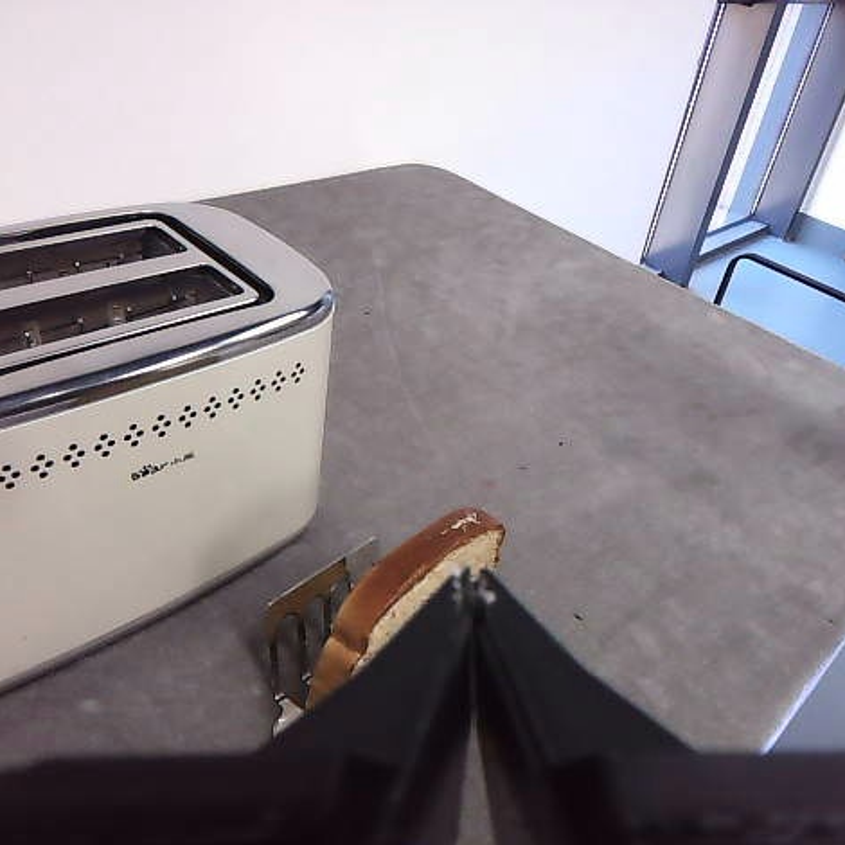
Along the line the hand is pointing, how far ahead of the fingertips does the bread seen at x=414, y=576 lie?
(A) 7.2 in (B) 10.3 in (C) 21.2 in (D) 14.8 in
A

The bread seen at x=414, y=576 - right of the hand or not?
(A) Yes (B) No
B

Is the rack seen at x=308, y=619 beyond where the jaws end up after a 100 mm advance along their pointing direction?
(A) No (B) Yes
B

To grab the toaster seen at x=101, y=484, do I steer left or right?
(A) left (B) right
A

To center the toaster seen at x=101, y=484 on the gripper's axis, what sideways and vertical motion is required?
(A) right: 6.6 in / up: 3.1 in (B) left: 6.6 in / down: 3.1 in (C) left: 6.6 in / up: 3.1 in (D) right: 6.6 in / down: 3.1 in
B

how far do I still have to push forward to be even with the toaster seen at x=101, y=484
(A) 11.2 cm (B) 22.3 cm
B

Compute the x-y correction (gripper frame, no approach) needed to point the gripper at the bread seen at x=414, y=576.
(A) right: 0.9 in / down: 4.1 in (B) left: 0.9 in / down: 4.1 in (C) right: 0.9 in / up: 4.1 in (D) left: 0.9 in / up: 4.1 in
B

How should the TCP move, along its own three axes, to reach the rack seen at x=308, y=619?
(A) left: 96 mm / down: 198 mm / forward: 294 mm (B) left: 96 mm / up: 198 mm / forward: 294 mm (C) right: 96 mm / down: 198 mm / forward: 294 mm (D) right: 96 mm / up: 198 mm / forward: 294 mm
A

